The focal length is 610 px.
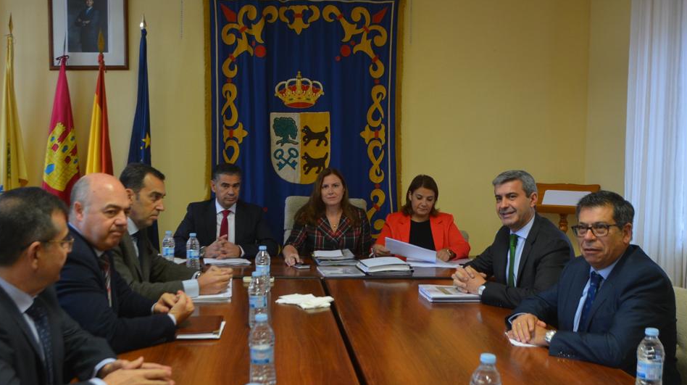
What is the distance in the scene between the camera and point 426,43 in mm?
5235

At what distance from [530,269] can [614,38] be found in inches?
113

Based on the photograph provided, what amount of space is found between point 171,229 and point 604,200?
3.74 meters

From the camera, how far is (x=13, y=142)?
4.50 metres

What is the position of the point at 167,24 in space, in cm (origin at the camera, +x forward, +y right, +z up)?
(494, -144, 138)

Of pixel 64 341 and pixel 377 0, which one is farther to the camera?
pixel 377 0

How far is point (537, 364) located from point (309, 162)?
336 cm

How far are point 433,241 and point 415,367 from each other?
7.75 ft

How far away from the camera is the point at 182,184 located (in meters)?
5.06

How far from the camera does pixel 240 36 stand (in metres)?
4.98

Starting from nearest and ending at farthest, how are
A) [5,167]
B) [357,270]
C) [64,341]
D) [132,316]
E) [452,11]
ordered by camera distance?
[64,341], [132,316], [357,270], [5,167], [452,11]

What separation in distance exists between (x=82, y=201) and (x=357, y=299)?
1292 mm

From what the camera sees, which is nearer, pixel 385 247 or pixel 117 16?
pixel 385 247

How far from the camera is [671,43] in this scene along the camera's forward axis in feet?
13.2

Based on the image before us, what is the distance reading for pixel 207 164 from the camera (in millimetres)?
5018

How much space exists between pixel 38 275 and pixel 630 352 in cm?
181

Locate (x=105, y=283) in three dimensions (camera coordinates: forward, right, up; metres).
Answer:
(2.23, -0.87, -0.33)

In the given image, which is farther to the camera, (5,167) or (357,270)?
(5,167)

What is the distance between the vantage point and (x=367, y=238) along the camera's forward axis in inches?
170

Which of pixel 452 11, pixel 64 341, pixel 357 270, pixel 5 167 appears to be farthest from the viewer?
pixel 452 11

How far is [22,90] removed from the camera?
15.7 feet

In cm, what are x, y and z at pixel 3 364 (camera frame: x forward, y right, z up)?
(147, -82, -41)

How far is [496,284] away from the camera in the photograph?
9.23 feet
